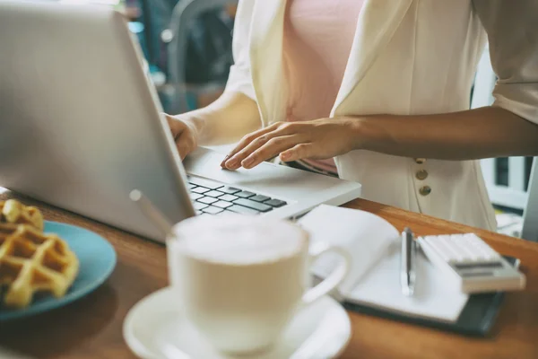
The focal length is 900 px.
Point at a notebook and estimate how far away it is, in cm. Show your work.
Location: (385, 275)
Endpoints: (300, 219), (485, 330)
Size in pixels = sqrt((485 - 300)^2 + (330 - 219)^2) = 216 px
Real size: about 19.8 cm
Depth = focal length * real size / size in pixels = 900 * 19.8 / 216 = 82.5 cm
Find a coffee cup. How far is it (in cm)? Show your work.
Location: (246, 277)
Endpoints: (169, 274), (341, 281)
Size in pixels = sqrt((341 - 169)^2 + (281 - 274)^2) = 172 px
Real size: about 12.9 cm
Depth = focal length * real size / size in pixels = 900 * 12.9 / 172 = 67.5 cm
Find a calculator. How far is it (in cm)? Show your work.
Location: (472, 263)
Endpoints: (417, 239), (524, 287)
Size in pixels = sqrt((524 - 417)^2 + (287 - 239)^2) = 117 px
Real size: about 10.7 cm
Depth = focal length * real size / size in pixels = 900 * 10.7 / 117 = 82.3 cm
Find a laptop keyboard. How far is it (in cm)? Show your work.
Location: (228, 198)
Endpoints: (191, 193), (285, 205)
Size in pixels = sqrt((285 - 191)^2 + (205 - 193)^2) = 95 px
Real size: about 11.0 cm
Depth = focal length * real size / size in pixels = 900 * 11.0 / 95 = 104.2 cm
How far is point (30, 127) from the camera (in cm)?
97.3
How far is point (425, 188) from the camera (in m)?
1.306
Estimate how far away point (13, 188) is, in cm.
108.8
